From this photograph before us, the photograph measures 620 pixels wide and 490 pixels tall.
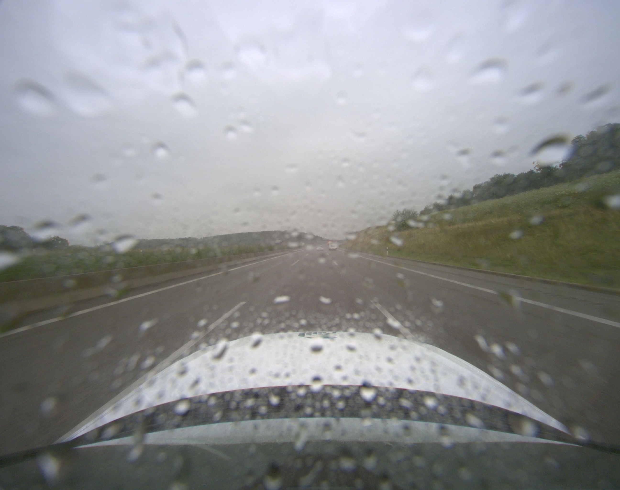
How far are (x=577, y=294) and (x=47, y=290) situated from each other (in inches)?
563

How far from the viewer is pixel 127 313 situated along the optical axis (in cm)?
537

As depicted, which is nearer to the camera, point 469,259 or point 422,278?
point 422,278

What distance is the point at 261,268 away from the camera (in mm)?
16179

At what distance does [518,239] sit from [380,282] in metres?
13.0

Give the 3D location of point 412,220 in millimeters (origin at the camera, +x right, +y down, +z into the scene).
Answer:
(22264, -5216, 52890)

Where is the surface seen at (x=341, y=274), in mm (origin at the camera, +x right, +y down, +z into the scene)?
(1380, 1584, 11966)

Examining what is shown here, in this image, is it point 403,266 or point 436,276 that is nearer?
point 436,276

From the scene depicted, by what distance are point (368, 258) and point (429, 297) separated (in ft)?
62.0

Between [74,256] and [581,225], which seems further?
[581,225]

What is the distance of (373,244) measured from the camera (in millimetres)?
55768

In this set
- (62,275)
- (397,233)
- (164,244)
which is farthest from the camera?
(397,233)

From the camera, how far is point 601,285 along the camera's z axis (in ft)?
24.5

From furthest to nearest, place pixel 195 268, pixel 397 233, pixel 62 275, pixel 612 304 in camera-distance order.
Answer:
1. pixel 397 233
2. pixel 195 268
3. pixel 62 275
4. pixel 612 304

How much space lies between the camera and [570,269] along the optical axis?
10.6 meters

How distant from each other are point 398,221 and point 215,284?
167 feet

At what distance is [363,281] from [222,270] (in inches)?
390

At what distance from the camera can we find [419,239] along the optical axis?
32.8 metres

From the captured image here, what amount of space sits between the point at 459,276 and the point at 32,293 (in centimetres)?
1426

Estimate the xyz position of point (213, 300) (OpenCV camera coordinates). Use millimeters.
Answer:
(-2832, 1591, 6527)

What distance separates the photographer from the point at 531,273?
34.8 ft

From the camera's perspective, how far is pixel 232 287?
8570 mm

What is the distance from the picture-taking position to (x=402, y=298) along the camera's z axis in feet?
20.9
